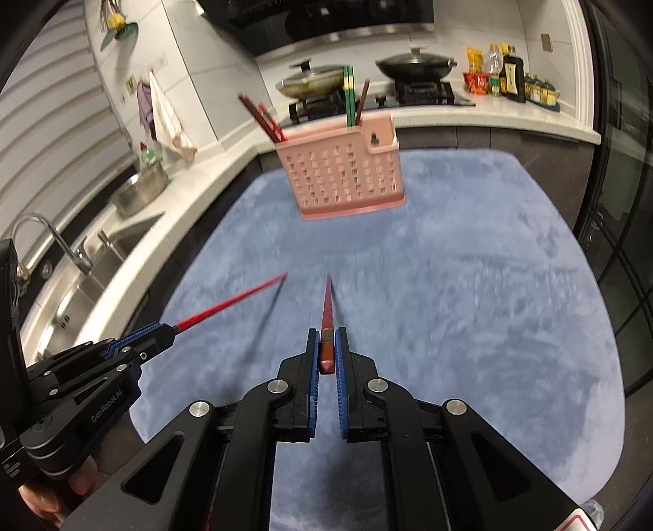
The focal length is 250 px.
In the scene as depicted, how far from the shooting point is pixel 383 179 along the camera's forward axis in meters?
0.375

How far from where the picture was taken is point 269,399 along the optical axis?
68mm

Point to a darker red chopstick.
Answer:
(327,315)

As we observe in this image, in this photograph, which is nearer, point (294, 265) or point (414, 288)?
point (414, 288)

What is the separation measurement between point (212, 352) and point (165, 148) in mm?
980

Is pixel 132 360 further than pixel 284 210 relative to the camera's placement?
No

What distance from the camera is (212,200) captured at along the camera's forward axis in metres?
0.602

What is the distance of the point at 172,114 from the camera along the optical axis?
0.671 meters

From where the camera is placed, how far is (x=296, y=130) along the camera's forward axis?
748 mm

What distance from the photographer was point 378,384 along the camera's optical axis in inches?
2.92

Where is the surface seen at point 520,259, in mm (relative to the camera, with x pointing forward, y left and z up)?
(268, -258, 20)

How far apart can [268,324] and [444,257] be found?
245 millimetres

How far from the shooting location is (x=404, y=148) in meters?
0.720

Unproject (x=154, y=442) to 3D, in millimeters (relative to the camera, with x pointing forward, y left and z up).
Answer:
(43, 46, -44)

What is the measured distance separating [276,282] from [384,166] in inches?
9.41

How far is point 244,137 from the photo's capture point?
36.15 inches

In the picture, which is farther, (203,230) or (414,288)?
(203,230)

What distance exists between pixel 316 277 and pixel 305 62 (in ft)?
3.144
